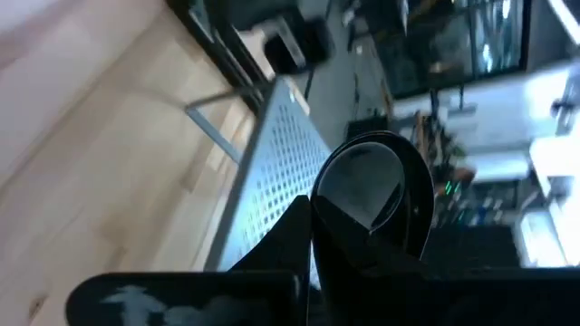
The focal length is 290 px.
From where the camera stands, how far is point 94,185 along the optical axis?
291 mm

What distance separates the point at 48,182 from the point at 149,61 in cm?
18.2

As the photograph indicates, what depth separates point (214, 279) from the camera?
0.035 metres

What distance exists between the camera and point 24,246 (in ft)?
0.782

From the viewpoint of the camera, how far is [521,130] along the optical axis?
3.244 metres

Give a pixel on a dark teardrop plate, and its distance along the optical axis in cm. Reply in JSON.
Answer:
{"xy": [373, 185], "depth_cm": 13.5}

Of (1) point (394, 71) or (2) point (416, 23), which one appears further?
(1) point (394, 71)

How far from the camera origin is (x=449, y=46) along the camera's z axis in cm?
325.2

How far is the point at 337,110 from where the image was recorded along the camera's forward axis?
3.074m

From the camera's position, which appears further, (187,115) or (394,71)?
(394,71)

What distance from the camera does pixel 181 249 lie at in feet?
1.209

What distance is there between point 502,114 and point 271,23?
153.03 inches

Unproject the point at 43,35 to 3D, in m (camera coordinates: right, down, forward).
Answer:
(-0.225, -0.117, 0.270)

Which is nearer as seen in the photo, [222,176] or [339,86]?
[222,176]

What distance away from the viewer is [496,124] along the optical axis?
10.894 feet

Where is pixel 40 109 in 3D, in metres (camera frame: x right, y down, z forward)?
(-0.221, -0.047, 0.260)

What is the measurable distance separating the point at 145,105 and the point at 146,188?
3.92 inches

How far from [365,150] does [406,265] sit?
7.8 cm
